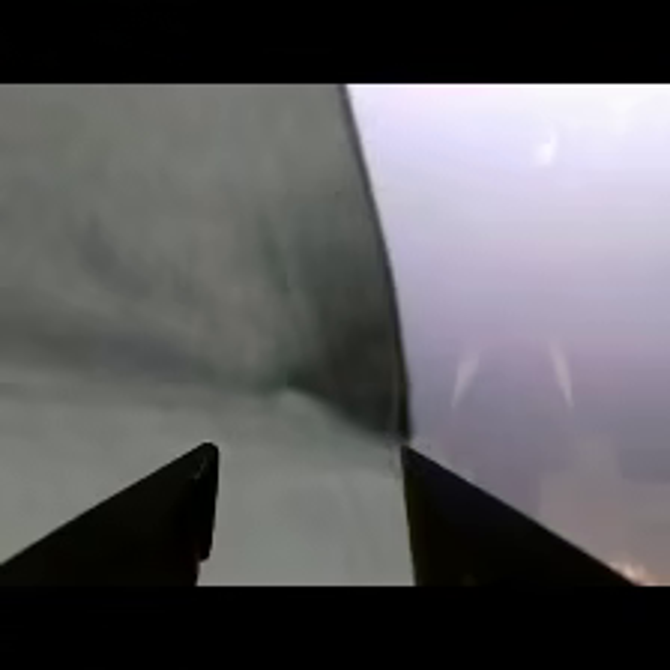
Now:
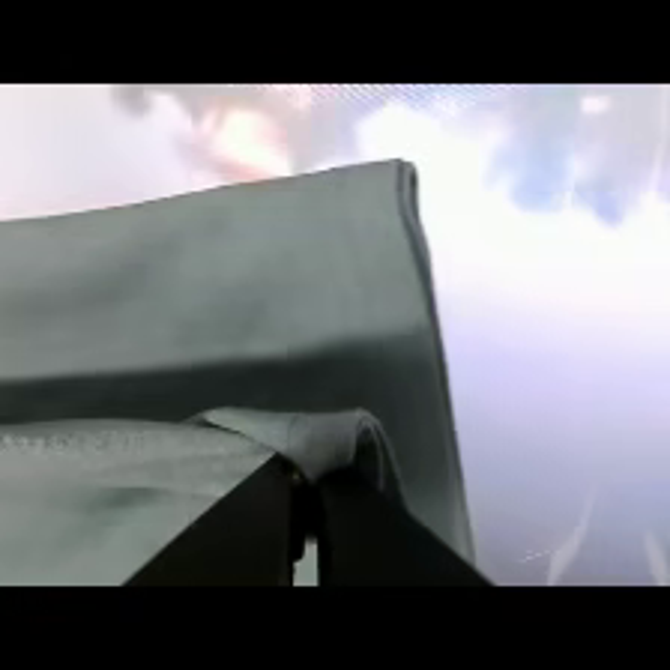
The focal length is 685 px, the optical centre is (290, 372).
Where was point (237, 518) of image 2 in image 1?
on the gripper
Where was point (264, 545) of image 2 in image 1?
on the gripper
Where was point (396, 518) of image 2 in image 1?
on the gripper
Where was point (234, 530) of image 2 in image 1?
on the gripper
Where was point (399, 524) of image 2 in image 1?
on the gripper
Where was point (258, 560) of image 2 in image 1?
on the gripper
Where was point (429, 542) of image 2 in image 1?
on the gripper
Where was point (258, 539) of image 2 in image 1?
on the gripper
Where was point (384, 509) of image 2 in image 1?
on the gripper
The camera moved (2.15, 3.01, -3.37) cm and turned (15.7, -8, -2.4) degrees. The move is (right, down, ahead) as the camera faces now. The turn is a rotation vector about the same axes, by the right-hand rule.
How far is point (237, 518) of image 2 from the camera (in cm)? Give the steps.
Same point in image 1: it moves with the camera, so can't triangulate
Depth by eye ≈ 11.7 cm
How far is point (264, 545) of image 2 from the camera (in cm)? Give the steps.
Same point in image 1: it moves with the camera, so can't triangulate
Depth by eye ≈ 10.9 cm
